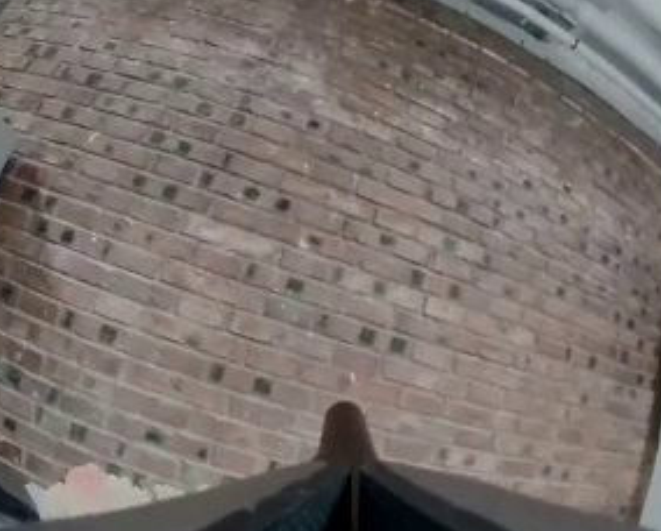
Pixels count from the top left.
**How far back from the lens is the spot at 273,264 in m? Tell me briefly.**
Estimated at 0.803 m.

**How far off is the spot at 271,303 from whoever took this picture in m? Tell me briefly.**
Looks like 0.785 m.

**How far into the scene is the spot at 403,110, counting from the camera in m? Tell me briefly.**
Around 0.956 m.

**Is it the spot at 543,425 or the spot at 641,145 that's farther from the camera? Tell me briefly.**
The spot at 641,145 is farther.

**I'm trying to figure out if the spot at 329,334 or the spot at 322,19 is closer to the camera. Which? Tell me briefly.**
The spot at 329,334 is in front.

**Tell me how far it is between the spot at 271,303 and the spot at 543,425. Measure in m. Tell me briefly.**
The distance is about 0.828 m.

